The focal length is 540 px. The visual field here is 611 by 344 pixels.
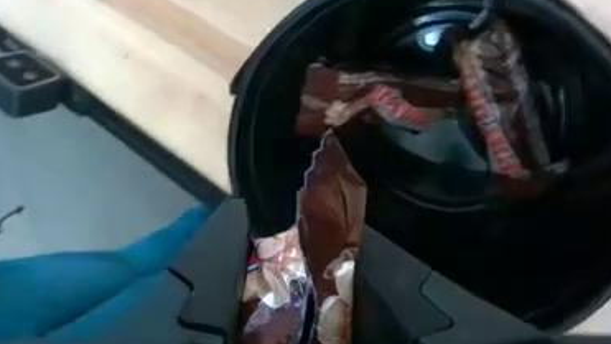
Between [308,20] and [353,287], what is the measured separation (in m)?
0.134

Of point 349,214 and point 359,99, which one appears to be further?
point 359,99

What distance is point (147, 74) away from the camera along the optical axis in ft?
1.206

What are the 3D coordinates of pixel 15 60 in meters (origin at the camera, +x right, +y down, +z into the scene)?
(-0.216, -0.083, 0.374)

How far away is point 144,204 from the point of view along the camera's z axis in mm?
1517

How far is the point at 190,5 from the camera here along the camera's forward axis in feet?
1.112

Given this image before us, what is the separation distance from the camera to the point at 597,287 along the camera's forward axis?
0.189 m

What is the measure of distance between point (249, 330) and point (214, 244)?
0.015 metres

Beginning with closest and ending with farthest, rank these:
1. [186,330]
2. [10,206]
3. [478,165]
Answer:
[186,330] < [478,165] < [10,206]

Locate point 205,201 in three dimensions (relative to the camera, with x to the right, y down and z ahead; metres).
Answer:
(-0.073, 0.021, 0.383)

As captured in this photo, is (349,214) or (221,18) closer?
(349,214)

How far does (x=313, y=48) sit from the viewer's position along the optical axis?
8.46 inches

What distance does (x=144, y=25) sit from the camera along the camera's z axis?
35.7 centimetres

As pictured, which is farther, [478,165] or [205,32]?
[205,32]

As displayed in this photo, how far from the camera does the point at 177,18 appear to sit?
1.133ft

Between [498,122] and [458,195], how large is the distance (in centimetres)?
5.6

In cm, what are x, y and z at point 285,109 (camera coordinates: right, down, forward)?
(-0.9, -2.7, 23.2)

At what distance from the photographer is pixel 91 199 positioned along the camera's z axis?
5.250 ft

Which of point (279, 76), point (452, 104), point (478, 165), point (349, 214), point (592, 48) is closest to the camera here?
point (349, 214)

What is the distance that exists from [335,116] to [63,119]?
1513 millimetres

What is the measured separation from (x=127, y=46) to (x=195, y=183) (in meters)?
0.109

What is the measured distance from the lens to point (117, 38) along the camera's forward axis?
1.209ft

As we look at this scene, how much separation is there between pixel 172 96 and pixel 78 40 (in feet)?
0.303
